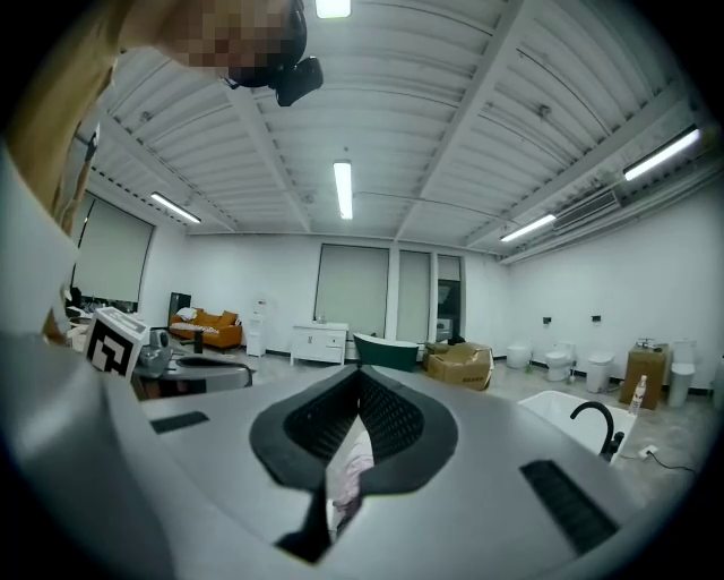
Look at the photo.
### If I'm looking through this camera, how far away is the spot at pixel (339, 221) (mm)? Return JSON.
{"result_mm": 3350}

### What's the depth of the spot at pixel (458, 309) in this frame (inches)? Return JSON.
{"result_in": 148.9}

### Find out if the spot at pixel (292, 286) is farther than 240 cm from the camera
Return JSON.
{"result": true}

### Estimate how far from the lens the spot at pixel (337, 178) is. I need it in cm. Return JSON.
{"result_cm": 170.2}

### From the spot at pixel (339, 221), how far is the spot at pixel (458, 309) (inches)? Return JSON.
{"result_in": 133.8}

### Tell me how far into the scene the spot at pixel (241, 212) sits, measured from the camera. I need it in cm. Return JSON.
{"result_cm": 295.3}

